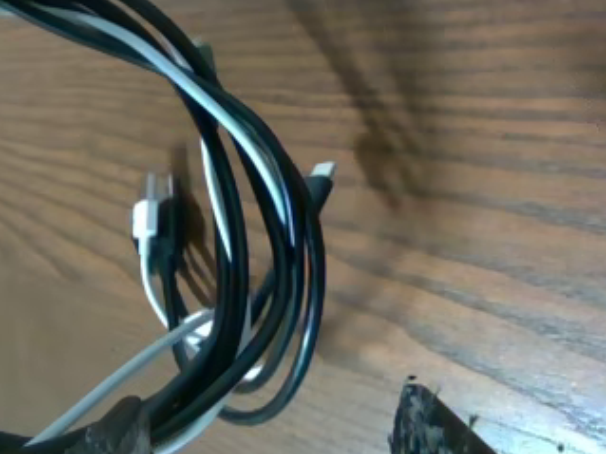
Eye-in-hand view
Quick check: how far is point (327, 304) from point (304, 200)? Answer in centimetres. 6.6 centimeters.
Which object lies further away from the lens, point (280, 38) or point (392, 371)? Point (280, 38).
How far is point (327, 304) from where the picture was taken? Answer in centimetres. 21.7 centimeters.
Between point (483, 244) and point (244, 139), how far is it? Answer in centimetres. 7.7 centimeters.
